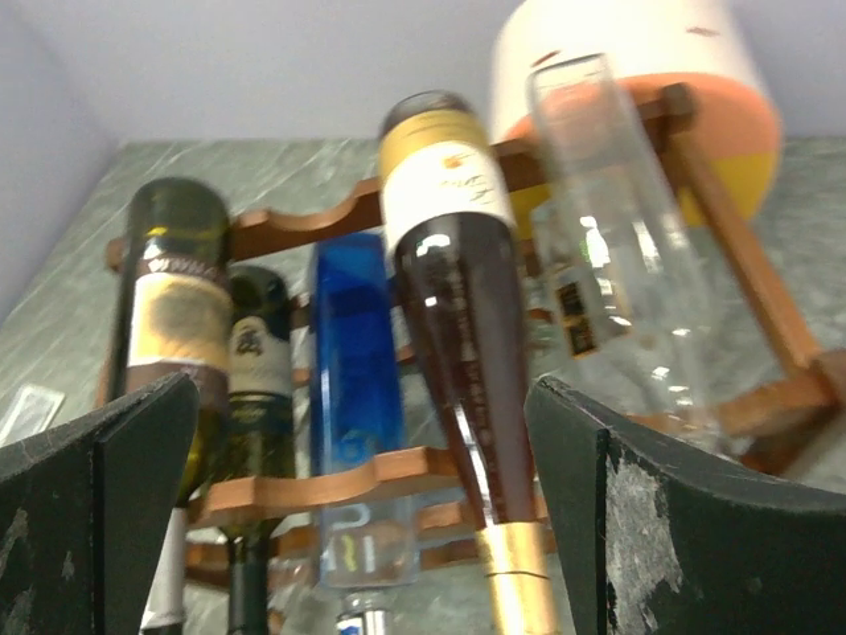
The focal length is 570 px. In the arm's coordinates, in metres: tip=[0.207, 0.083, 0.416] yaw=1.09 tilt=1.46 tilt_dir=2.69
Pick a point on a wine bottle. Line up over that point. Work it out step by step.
Wine bottle: at (258, 455)
Spot straight below the gripper: (506, 598)
Error right in the picture ≈ -0.154 m
Error up in the picture ≈ 0.079 m
Picture right, in the arm's axes = (cos(yaw), sin(yaw)) = (cos(1.09), sin(1.09)) = (0.462, 0.887)
Picture up, in the arm's axes = (-sin(yaw), cos(yaw)) = (-0.887, 0.462)
Move = error right × picture right + error up × picture up = -0.154 × (0.462, 0.887) + 0.079 × (-0.887, 0.462) = (-0.141, -0.100) m
New position = tip + move = (0.207, 0.083) + (-0.141, -0.100) = (0.066, -0.017) m
Distance to move = √((-0.141)² + (-0.100)²) = 0.173 m
Lined up to begin with (within 0.02 m)? 0.173 ≥ 0.02, so no
